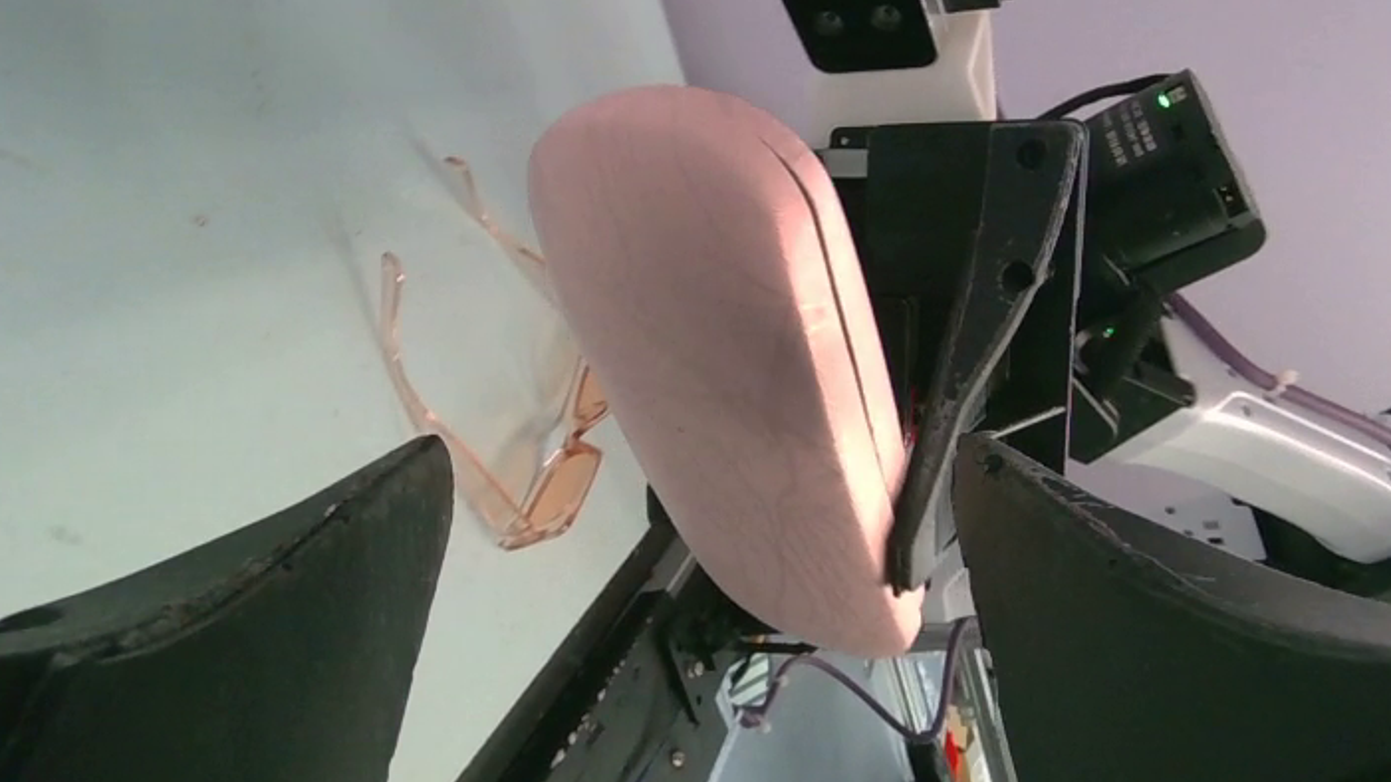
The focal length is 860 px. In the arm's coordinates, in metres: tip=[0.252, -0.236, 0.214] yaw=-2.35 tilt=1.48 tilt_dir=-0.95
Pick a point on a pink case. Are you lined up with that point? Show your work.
Pink case: pixel (683, 201)
Spot straight below the gripper: (26, 577)
Gap right in the image ≈ -0.025 m, ignoring height (the point only appears right of the landing spot because of the viewpoint)
Gap up in the image ≈ 0.033 m
Image right, in the arm's axes = (cos(yaw), sin(yaw)) = (cos(-2.35), sin(-2.35)) = (-0.703, -0.711)
Image up, in the arm's axes = (-sin(yaw), cos(yaw)) = (0.711, -0.703)
Move = gap right · image right + gap up · image up = -0.025 · (-0.703, -0.711) + 0.033 · (0.711, -0.703) = (0.041, -0.005) m
New position = tip + move = (0.252, -0.236) + (0.041, -0.005) = (0.293, -0.241) m
Length of the move = √(0.041² + (-0.005)²) = 0.041 m
Lined up (within 0.02 m)? 0.041 ≥ 0.02, so no
